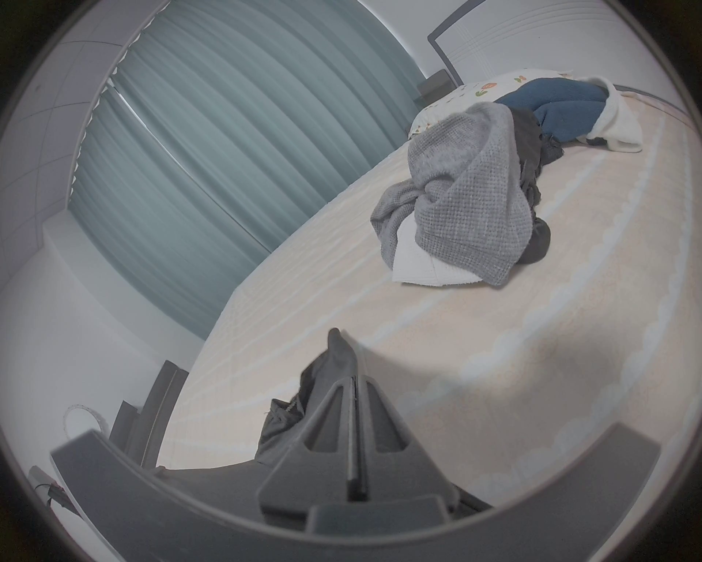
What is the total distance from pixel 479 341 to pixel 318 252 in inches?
17.64

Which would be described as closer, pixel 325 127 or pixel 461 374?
pixel 461 374

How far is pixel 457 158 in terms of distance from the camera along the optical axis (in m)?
0.136

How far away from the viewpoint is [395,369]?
6.15 inches

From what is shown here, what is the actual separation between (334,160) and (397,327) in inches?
51.30

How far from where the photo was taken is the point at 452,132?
0.152 m

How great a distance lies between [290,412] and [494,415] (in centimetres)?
17.5

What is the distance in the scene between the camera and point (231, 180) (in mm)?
1123

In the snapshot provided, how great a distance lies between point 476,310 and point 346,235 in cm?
36.5

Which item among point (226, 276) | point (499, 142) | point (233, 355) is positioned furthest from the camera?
point (226, 276)

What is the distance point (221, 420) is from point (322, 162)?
1384 mm

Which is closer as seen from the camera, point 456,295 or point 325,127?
point 456,295

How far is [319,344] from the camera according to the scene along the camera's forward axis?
0.245m

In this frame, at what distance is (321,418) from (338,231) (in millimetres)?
494

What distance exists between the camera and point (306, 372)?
0.200 m

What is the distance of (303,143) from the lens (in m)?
1.068

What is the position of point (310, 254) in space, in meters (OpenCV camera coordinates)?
(-0.118, -0.079, 0.547)

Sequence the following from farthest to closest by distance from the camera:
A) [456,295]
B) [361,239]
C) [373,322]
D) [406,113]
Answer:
[406,113], [361,239], [373,322], [456,295]

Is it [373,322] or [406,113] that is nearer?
[373,322]

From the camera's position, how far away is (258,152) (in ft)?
3.454

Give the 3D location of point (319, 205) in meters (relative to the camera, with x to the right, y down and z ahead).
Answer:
(-0.223, -0.545, 1.297)

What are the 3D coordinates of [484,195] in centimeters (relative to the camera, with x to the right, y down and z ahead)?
(9.5, -6.1, 11.0)

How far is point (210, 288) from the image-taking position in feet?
5.261
